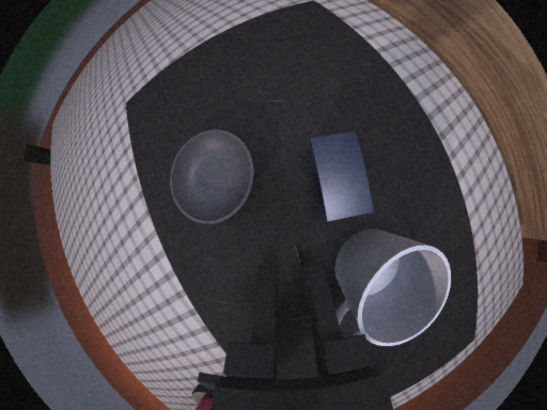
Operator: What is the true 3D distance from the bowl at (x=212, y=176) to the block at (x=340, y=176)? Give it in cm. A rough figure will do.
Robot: approximately 13 cm
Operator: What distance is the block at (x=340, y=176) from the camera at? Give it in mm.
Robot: approximately 138 mm
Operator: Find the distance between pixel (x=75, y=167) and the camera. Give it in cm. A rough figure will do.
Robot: approximately 26 cm
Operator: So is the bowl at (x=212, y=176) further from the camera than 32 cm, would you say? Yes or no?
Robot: no
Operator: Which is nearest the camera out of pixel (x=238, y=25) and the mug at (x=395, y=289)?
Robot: the mug at (x=395, y=289)
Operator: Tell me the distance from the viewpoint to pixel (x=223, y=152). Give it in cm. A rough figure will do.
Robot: approximately 20 cm
